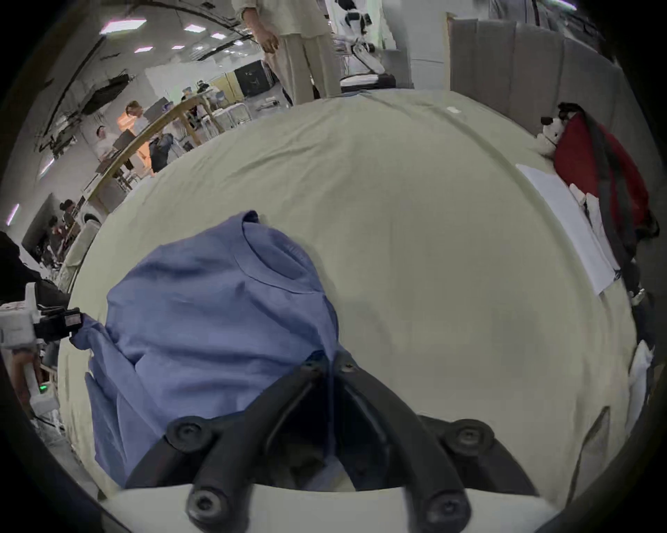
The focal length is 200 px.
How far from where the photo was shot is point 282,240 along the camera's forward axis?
0.550ft

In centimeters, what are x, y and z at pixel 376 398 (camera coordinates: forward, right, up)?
(6.6, 1.7, -5.2)

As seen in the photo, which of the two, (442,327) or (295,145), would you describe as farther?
(295,145)

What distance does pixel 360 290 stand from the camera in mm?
148

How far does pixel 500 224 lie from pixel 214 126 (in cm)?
239.5

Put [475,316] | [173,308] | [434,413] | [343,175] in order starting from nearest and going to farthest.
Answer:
[434,413], [475,316], [173,308], [343,175]

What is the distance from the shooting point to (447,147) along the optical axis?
0.767ft

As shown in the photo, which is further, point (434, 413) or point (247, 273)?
point (247, 273)

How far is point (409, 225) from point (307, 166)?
6.83 inches

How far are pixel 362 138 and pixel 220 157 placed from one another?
0.348 meters

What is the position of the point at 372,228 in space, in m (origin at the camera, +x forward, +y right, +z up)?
(0.177, 0.035, 0.035)

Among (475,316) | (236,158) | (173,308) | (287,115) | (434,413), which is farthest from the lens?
(287,115)

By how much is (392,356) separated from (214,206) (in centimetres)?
30.3

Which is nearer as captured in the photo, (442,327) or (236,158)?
(442,327)

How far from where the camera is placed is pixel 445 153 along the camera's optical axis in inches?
8.87

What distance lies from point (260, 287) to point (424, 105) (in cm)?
55.5

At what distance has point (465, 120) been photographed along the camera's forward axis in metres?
0.281

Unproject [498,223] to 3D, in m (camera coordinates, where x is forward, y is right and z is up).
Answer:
(0.153, 0.168, 0.044)

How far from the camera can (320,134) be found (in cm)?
32.1

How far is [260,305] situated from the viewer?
0.145m

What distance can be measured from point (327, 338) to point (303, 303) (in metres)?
0.031

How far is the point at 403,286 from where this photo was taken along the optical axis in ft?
0.469

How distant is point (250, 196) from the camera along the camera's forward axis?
0.245m
